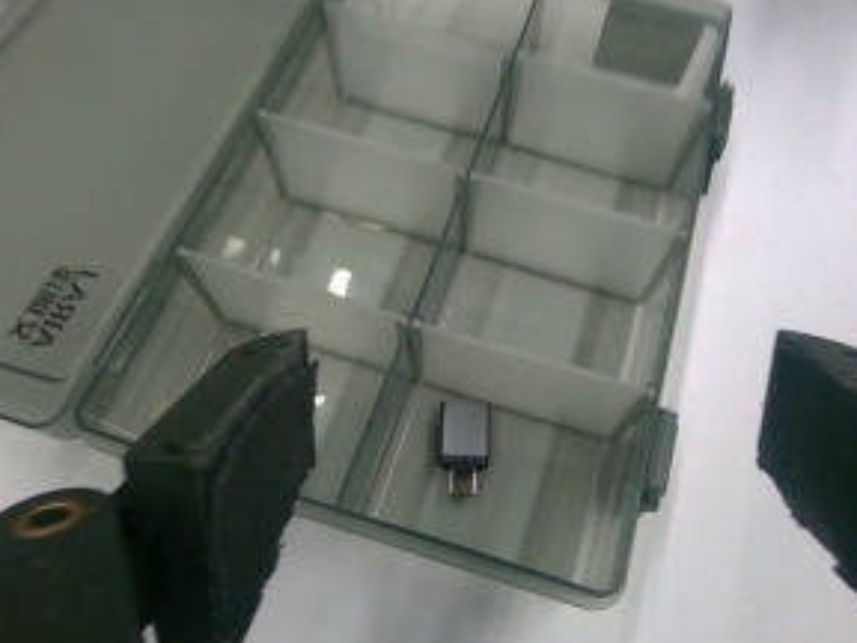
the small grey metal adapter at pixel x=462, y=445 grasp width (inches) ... 0.6
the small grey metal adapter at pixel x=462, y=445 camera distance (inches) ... 7.3
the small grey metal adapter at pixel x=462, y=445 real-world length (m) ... 0.027
